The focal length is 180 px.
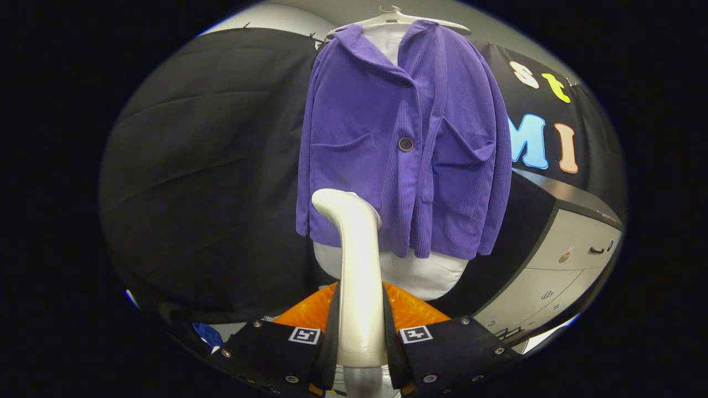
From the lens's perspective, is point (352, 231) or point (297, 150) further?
point (297, 150)

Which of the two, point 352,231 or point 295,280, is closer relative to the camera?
point 352,231

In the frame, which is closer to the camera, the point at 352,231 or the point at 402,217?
the point at 352,231

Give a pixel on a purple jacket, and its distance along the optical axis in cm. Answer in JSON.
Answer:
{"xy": [399, 143], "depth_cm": 24.0}

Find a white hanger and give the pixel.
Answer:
[395,16]

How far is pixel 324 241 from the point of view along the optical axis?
1.162 ft

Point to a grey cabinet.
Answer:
(559, 265)

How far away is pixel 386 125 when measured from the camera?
0.843 feet

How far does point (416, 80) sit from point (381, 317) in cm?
33.0

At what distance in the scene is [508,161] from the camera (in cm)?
20.2

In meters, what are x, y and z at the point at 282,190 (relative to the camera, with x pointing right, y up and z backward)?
(-0.386, 0.087, -0.847)

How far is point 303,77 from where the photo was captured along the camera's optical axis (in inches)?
27.58

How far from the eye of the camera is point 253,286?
0.831m

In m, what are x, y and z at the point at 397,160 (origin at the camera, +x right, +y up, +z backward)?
(0.054, 0.075, -0.246)

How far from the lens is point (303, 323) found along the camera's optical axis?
0.077 m

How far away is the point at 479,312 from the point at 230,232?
3.242 feet

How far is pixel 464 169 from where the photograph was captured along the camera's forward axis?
22.2 centimetres

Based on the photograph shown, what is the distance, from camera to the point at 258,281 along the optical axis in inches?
33.58

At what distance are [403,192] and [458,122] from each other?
0.151 m

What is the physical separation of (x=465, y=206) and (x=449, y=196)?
31 mm
